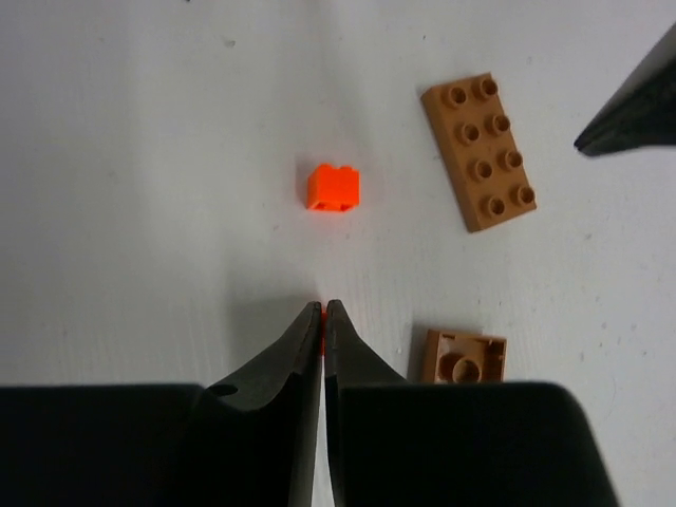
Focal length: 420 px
Prompt: camera to the surface at (x=447, y=133) distance pls
[A] 6.7 inches
[B] 28.8 inches
[C] 59.5 inches
[D] 13.9 inches
Response: A

Prompt: Please estimate how far the surface at (x=125, y=236) lies from the surface at (x=78, y=185). Use inches.
Response: 0.9 inches

Prompt: Compare the depth of the surface at (x=78, y=185) and the surface at (x=611, y=302). Which is farther?
[A] the surface at (x=611, y=302)
[B] the surface at (x=78, y=185)
Response: A

Prompt: The surface at (x=477, y=295) is how far from the camera?
[A] 12.5 inches
[B] 22.0 inches
[C] 7.1 inches
Response: C

